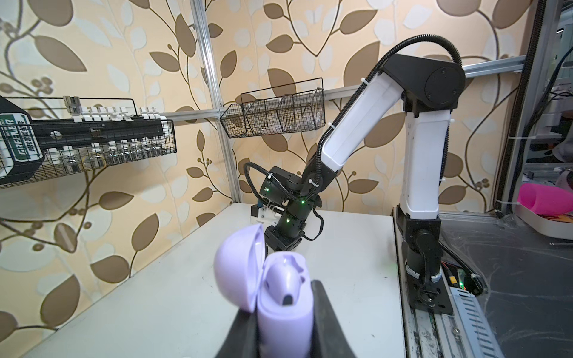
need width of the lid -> About 0.8 inches.
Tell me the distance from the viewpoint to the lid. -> About 3.2 inches.
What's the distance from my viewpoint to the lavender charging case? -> About 3.3 inches.
